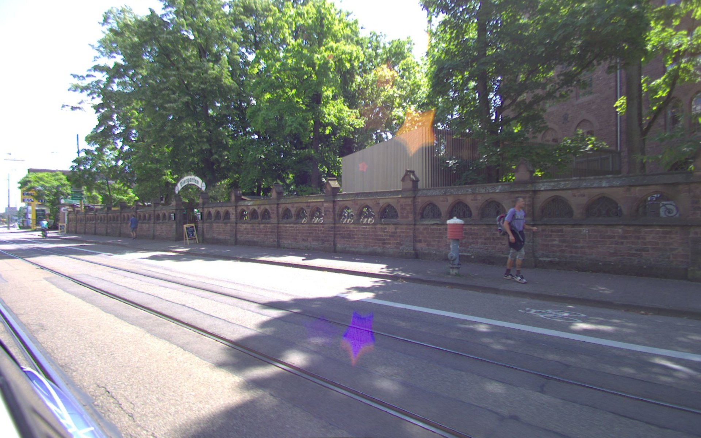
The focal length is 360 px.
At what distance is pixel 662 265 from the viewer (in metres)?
7.78

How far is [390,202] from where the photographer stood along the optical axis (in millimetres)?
12352

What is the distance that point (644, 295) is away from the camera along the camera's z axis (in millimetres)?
6553

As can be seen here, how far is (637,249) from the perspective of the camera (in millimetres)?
8030

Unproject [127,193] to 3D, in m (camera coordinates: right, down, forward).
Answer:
(-23.62, -2.50, 39.54)

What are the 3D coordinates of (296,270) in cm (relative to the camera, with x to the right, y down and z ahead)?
(-149, 157, 1115)

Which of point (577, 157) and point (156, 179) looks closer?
point (577, 157)

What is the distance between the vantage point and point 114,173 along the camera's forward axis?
3598cm

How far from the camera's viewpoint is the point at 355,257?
505 inches

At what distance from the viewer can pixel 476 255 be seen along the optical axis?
34.2ft

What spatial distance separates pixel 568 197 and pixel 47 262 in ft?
55.5

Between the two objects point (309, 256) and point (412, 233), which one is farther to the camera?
point (309, 256)

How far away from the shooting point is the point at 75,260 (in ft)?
47.1

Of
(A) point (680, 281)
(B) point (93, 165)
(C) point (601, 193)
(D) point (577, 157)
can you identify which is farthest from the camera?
(B) point (93, 165)

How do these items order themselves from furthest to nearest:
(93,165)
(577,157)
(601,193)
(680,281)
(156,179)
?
1. (93,165)
2. (156,179)
3. (577,157)
4. (601,193)
5. (680,281)

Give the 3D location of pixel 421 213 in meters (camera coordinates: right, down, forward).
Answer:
(2.46, -0.12, 11.73)

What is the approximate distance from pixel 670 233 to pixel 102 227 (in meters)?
39.1

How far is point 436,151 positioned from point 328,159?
10260mm

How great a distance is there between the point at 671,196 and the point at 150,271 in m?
13.0

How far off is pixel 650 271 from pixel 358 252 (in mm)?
8101

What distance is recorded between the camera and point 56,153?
22980 mm

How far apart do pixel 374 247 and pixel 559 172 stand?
6405mm

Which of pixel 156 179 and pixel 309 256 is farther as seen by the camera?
pixel 156 179
